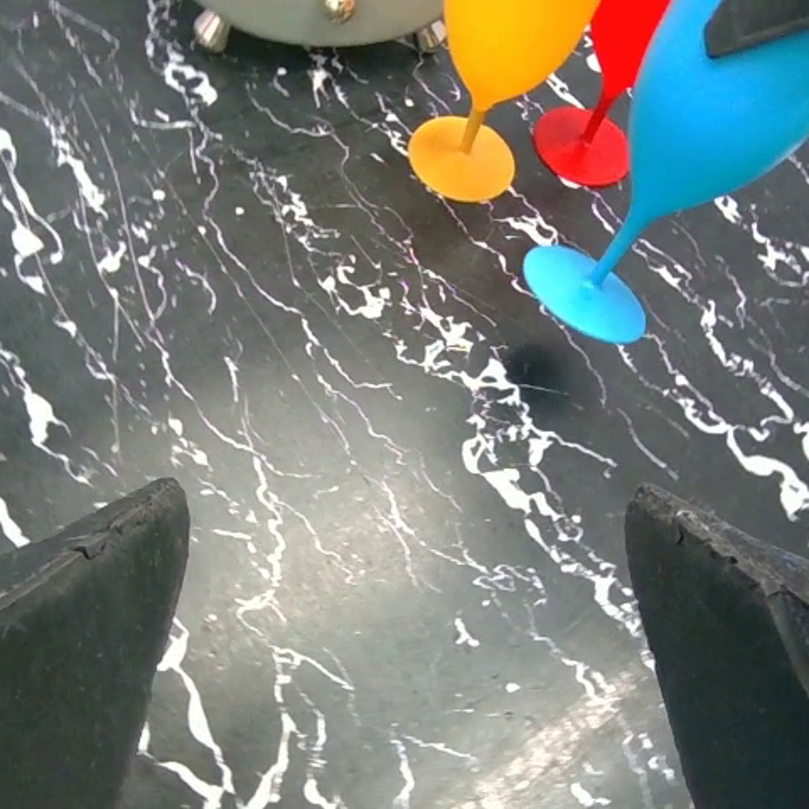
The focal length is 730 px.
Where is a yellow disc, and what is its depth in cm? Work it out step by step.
Pixel: (467, 176)
Edges: (410, 140), (512, 179)
Size in pixels = √((512 - 410)² + (179 - 140)²) = 109 px
Real size ≈ 7.5 cm
Depth = focal length × real size / size in pixels = 730 × 7.5 / 109 = 50.2 cm
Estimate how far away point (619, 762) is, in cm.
35.7
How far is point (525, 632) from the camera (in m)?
0.375
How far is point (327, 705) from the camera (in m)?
0.343
